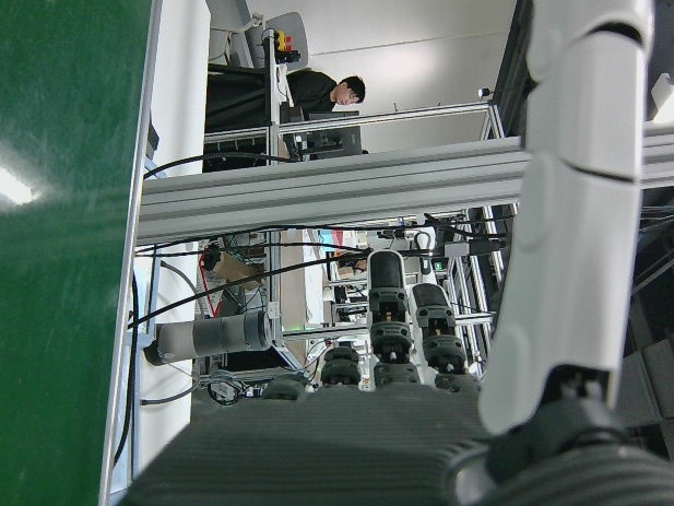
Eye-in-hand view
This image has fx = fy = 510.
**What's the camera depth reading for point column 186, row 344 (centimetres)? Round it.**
94 cm

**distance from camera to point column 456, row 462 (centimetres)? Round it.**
9 cm

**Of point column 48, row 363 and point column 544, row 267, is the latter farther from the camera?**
no

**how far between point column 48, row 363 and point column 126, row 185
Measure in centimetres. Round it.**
14 cm

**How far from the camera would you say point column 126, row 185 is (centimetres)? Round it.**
34 cm

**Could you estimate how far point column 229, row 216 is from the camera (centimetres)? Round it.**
51 cm

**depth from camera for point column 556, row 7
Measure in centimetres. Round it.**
16 cm

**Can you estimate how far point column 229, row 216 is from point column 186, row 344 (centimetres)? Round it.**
51 cm

